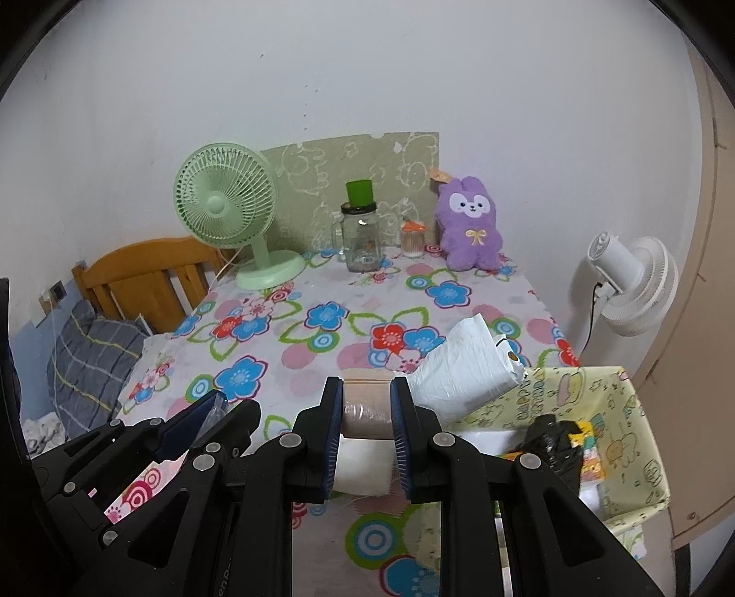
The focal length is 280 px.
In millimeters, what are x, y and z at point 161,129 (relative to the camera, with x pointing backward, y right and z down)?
(-507, -574, -523)

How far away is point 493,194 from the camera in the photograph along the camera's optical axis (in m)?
0.598

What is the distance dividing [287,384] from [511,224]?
642 millimetres

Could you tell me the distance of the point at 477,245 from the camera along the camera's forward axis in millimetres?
533

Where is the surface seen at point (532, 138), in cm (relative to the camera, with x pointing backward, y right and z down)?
(-49.7, 40.4, -42.7)

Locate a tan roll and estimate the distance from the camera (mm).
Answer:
[366,404], 116 mm

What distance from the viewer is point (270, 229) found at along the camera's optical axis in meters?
0.699

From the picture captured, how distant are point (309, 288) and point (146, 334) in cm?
76.9

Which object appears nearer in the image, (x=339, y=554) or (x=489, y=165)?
(x=339, y=554)

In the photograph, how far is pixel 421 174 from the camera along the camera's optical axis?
594mm

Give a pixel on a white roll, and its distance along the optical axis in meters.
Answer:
[363, 468], 0.235 meters

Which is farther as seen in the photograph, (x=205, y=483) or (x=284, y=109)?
(x=284, y=109)

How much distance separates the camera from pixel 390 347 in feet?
1.311

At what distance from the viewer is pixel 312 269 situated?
0.635 meters

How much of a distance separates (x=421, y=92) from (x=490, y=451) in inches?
26.44

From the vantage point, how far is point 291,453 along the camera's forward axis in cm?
7.2

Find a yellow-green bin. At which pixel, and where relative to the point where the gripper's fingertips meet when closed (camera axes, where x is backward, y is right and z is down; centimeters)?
[597,390], offset (-7.4, 22.9, 3.8)

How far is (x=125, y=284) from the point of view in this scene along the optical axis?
2.571 feet

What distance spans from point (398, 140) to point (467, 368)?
61.1 cm

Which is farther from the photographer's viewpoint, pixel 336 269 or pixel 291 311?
pixel 336 269

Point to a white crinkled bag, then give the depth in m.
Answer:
(464, 372), 0.106 m

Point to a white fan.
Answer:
[634,284]
